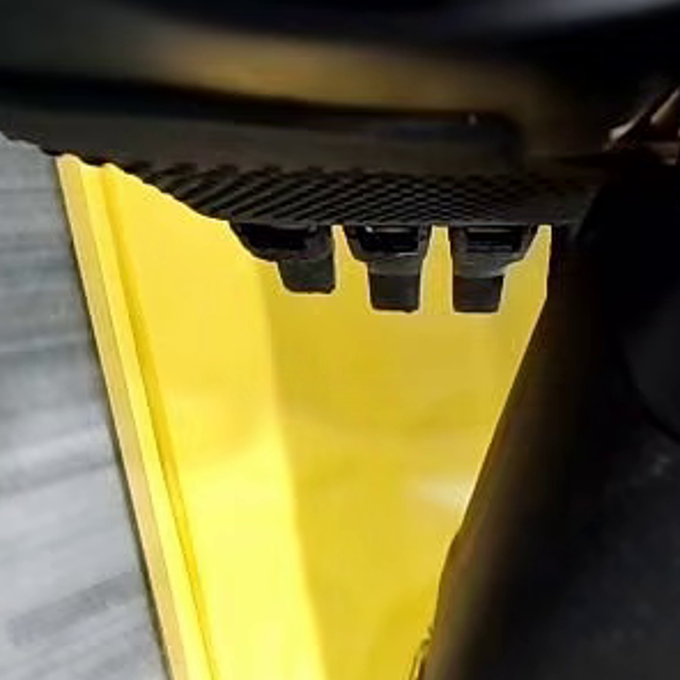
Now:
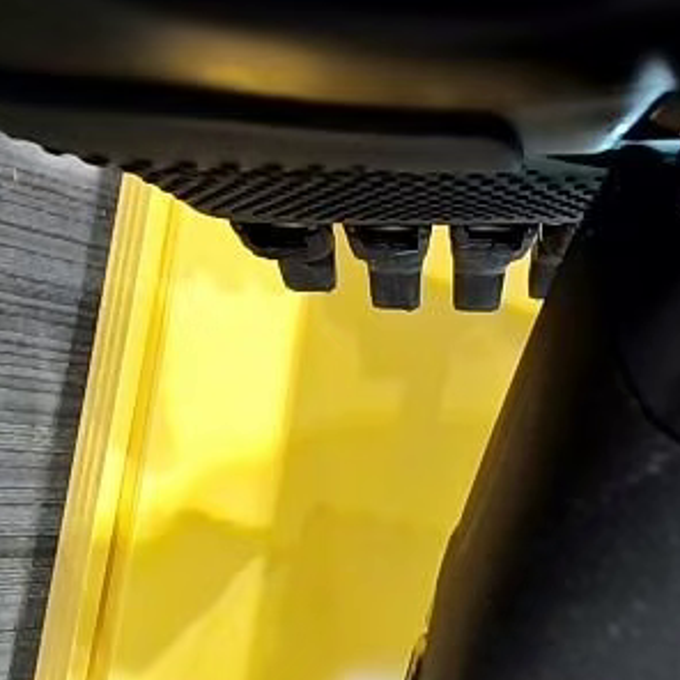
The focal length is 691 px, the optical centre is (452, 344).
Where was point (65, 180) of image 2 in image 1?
hidden
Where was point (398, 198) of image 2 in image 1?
on the gripper
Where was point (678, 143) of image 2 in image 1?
on the gripper
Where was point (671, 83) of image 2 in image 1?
on the gripper
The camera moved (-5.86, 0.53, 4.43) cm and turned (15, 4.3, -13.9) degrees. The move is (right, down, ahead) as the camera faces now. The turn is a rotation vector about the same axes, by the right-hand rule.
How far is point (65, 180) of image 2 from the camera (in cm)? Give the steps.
In image 1: hidden, so can't triangulate
Depth by eye ≈ 53.3 cm
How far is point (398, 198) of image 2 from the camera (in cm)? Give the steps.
In image 1: it moves with the camera, so can't triangulate
Depth by eye ≈ 10.6 cm
